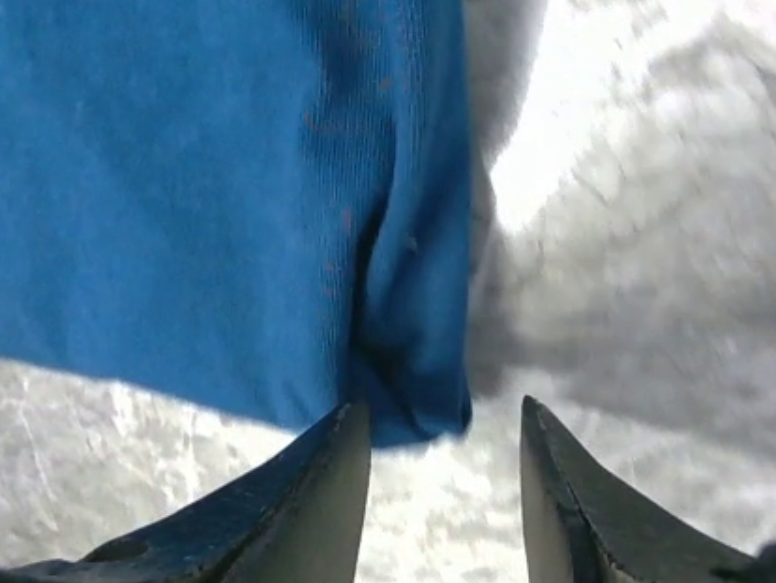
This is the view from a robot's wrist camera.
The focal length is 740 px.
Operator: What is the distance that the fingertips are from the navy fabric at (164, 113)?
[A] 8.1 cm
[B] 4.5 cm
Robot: A
